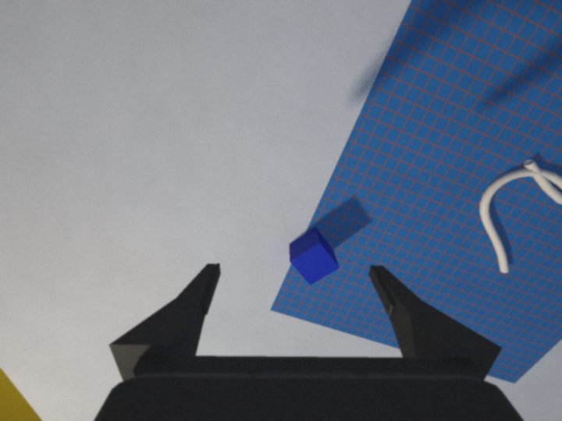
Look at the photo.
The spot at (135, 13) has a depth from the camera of 17.4 cm.
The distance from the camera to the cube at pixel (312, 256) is 20.8 cm.
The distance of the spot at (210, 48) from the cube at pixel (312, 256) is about 17.4 cm.
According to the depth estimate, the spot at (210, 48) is 18.1 cm from the camera.
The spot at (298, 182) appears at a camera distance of 21.6 cm.
